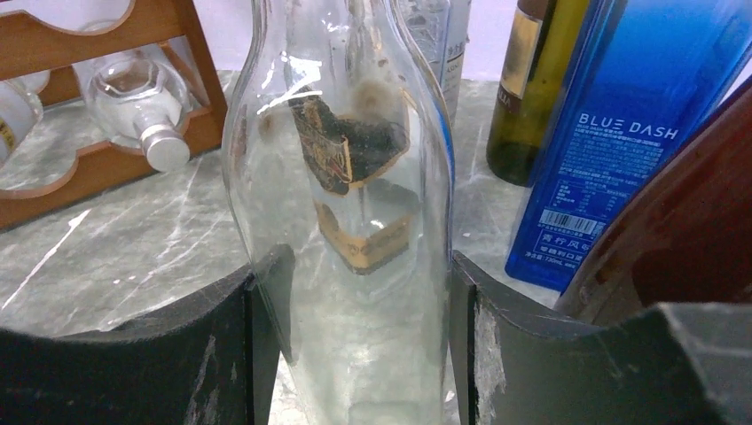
Query: Figure out the distance from the fingertips to the wine bottle located at (669, 256). I need it in millimetres. A rough figure will do. Leave out the unit.
Result: 98
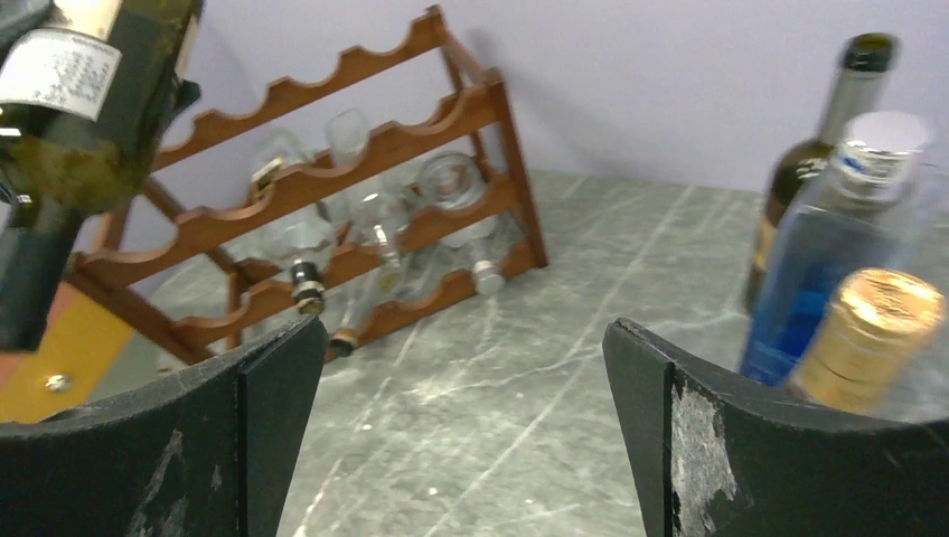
Query: Figure out the distance from the fingertips to the wine bottle located at (867, 56). I need it in millimetres. A rough figure will do. Leave out the unit.
Result: 320
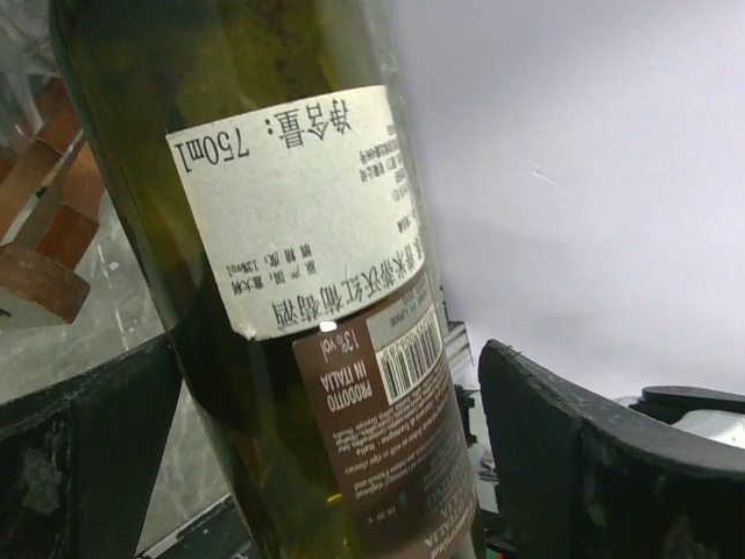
Query: Figure out the distance from the fingertips to the wine bottle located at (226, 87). I need it in millimetres. A rough figure will do. Leave out the unit.
Result: 79
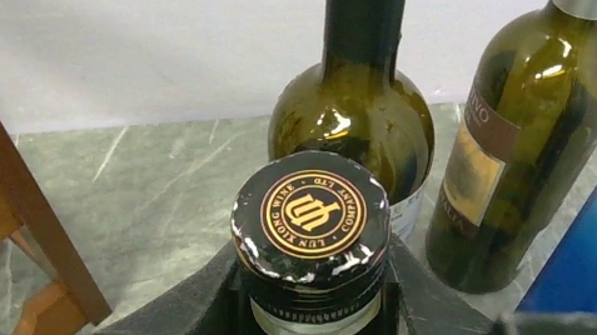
Query: Figure out the distance from the fingertips to the wine bottle located at (548, 81). I need it in millimetres. A rough figure will do. Leave out the unit.
Result: 164
